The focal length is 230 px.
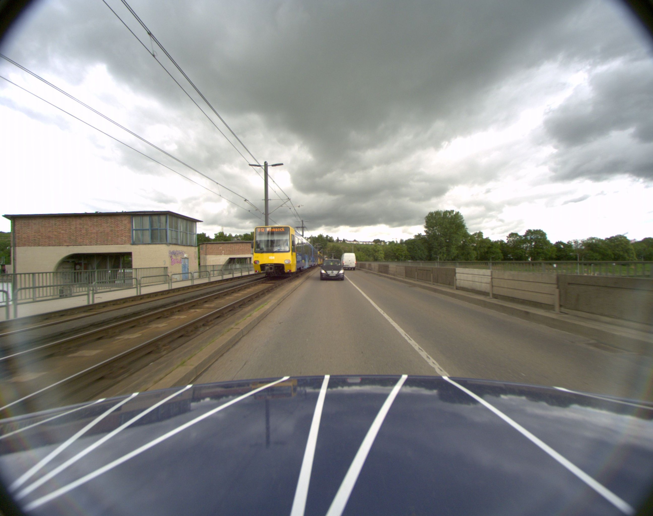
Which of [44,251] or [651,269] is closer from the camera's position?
[651,269]

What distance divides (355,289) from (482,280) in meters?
6.09

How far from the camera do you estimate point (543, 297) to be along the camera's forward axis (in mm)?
5537

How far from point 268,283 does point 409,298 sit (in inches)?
370

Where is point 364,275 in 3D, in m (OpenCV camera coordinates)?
(3.65, 1.52, 23.08)

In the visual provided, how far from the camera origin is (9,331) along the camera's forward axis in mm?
5373

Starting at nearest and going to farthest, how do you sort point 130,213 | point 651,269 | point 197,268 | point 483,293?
point 651,269 < point 483,293 < point 130,213 < point 197,268

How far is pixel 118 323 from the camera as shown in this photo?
5.33m

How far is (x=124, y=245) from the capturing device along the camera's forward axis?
1744 cm

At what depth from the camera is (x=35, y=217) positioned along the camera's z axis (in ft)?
57.2

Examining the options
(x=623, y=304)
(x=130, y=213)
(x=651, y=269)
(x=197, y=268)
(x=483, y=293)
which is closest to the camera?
(x=623, y=304)

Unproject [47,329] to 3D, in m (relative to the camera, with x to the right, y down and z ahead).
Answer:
(-7.07, 1.73, 5.78)

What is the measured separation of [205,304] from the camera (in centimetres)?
804

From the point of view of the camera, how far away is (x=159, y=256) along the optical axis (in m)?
17.4

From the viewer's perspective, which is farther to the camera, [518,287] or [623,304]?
[518,287]

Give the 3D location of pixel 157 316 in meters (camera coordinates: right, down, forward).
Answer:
(-4.79, 1.56, 6.42)

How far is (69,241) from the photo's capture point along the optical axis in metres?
17.5

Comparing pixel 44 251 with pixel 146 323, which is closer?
pixel 146 323

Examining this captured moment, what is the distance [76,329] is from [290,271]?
10290 millimetres

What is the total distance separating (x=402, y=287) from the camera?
1311cm

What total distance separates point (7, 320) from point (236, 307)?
719 centimetres

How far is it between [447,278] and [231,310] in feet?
29.0

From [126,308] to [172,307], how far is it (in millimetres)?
2583
